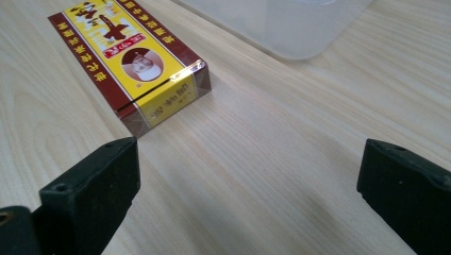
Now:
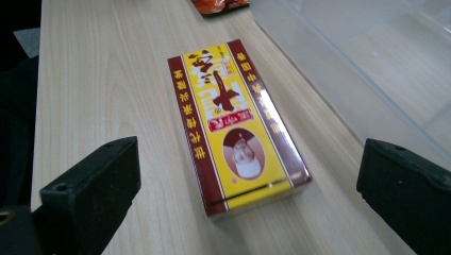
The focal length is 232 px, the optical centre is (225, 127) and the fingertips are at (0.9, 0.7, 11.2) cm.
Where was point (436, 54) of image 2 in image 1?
out of view
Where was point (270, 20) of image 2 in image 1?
out of view
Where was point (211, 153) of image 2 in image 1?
[111, 73]
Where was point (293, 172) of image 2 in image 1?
[190, 64]
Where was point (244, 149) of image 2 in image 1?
[142, 61]
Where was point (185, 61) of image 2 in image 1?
[67, 14]
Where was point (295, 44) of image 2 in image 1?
out of view
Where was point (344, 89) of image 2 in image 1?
out of view
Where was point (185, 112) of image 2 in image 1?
[78, 51]
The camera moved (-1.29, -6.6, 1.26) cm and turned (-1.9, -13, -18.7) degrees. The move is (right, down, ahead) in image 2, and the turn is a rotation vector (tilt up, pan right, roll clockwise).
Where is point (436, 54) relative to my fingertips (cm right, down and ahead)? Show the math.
Match in image 1: out of view, so can't triangulate
Depth ≈ 18.4 cm
Right of the camera ≈ 16.9 cm
Down from the camera ≈ -5.8 cm
Offset = (right, down, depth) − fingertips = (16.9, -5.8, 18.4) − (0.9, 0.7, 11.2) = (16.0, -6.5, 7.2) cm
Between the fingers? no
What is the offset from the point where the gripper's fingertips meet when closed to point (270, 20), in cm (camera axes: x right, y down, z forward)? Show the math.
Match in image 1: out of view, so can't triangulate
Depth ≈ 18.6 cm
Right of the camera = (x − centre x) × depth ÷ focal length = (270 − 225) × 18.6 ÷ 232 = 3.6 cm
Down from the camera = (y − centre y) × depth ÷ focal length = (20 − 127) × 18.6 ÷ 232 = -8.6 cm
Offset = (right, down, depth) − fingertips = (3.6, -8.6, 18.6) − (0.9, 0.7, 11.2) = (2.7, -9.3, 7.4) cm
Between the fingers? no
